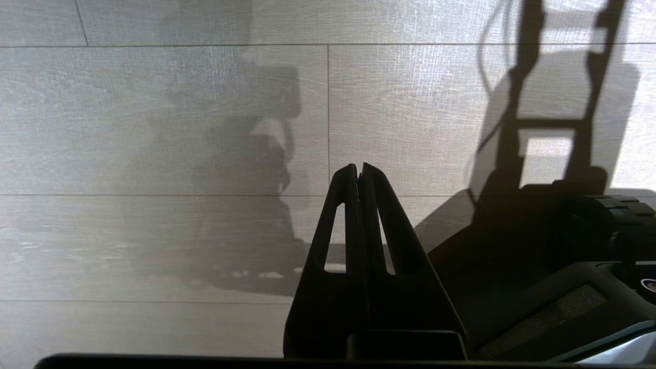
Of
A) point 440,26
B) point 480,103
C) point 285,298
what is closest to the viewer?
point 440,26

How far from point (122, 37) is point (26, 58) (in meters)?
0.13

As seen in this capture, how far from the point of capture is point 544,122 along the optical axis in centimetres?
41.1

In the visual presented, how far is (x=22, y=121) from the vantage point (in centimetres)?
43.0

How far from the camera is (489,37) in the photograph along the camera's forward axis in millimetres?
374

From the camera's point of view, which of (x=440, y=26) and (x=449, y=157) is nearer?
(x=440, y=26)

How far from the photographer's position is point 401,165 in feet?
1.44

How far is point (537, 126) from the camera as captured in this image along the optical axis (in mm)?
413

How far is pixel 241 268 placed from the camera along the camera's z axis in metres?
0.51

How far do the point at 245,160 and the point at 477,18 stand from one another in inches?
12.60

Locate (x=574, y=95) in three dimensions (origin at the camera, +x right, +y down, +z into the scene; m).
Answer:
(0.292, -0.109, 0.397)

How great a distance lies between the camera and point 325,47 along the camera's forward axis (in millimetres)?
384

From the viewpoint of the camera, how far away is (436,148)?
1.404 feet

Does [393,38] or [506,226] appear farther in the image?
[506,226]

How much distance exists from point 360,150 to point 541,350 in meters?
0.28

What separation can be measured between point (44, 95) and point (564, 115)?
2.110 ft

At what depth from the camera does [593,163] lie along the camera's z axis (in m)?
0.43

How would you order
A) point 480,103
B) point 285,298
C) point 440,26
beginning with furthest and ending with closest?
point 285,298 > point 480,103 > point 440,26

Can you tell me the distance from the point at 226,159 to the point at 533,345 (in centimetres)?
38.7

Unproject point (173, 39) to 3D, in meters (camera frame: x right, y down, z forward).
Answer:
(-0.179, -0.170, 0.384)

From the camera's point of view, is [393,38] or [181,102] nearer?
[393,38]

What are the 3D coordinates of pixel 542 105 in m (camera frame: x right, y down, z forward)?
(0.258, -0.098, 0.403)

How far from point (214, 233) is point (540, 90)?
465mm
